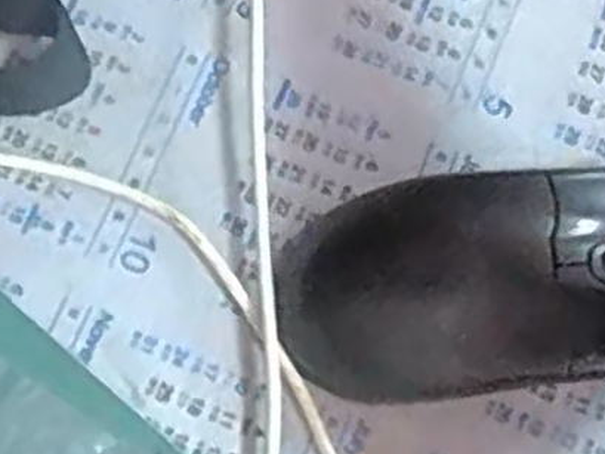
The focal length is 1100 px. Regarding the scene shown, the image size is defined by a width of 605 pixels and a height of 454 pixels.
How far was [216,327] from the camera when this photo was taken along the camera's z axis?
0.995 ft

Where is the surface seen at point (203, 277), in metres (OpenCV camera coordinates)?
(-0.027, 0.014, 0.307)

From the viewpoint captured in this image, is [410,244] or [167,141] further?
[167,141]

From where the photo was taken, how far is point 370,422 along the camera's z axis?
29.4 centimetres

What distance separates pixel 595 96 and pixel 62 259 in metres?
0.158

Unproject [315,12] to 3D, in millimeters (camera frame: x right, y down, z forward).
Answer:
(4, -63, 323)

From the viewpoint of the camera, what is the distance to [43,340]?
30.2cm

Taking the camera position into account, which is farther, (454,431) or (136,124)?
(136,124)

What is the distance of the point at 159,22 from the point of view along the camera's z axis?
1.074 ft

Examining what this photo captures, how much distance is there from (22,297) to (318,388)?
86 millimetres

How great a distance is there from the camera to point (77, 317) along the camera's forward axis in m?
0.308

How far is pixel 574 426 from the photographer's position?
289 mm

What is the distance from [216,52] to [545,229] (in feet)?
0.366

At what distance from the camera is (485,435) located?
0.952ft

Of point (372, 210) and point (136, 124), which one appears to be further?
point (136, 124)

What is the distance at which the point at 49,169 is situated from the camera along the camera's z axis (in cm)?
31.8

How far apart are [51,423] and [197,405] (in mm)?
39

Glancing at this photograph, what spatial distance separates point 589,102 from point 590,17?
2.6 centimetres

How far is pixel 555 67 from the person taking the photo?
31.4 centimetres

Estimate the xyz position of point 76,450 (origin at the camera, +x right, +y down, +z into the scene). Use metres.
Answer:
(-0.059, 0.059, 0.295)

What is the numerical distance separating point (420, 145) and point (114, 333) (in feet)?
0.329
